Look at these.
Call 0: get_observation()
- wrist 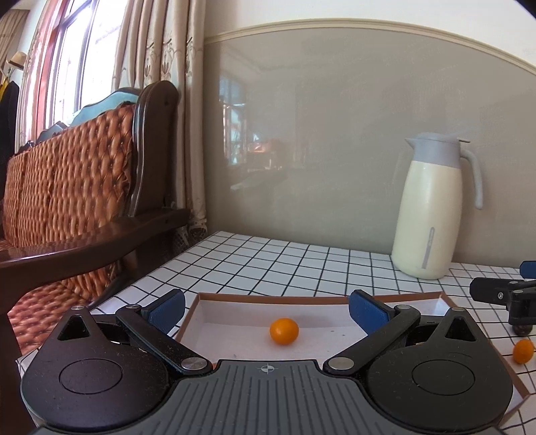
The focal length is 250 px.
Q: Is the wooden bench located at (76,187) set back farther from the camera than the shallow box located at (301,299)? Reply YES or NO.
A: YES
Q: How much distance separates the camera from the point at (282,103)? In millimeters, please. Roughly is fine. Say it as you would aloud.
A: Five hundred forty-nine millimetres
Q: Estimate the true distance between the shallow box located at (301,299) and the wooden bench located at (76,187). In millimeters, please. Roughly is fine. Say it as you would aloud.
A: Six hundred eighty-eight millimetres
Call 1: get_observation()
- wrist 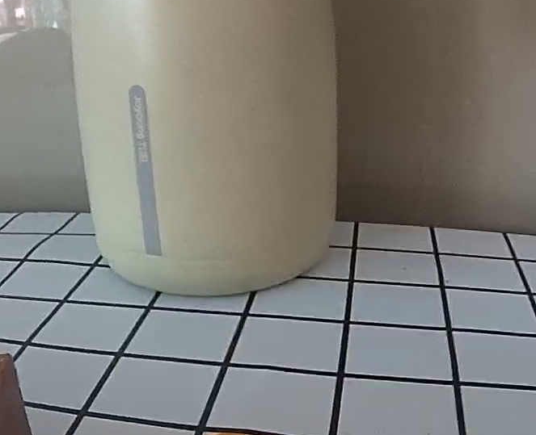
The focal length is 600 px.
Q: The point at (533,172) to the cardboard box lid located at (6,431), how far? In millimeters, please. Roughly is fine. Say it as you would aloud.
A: Three hundred fifty-three millimetres
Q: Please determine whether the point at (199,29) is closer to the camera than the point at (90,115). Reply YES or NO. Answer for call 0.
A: YES
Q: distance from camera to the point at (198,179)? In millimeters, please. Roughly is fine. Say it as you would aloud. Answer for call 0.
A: Six hundred forty millimetres
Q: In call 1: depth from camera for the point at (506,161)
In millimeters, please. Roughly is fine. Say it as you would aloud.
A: Three hundred eighty-three millimetres
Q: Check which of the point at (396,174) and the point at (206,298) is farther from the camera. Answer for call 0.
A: The point at (396,174)
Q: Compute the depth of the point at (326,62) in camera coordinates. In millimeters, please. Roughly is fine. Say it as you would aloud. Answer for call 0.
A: Four hundred eighty-five millimetres
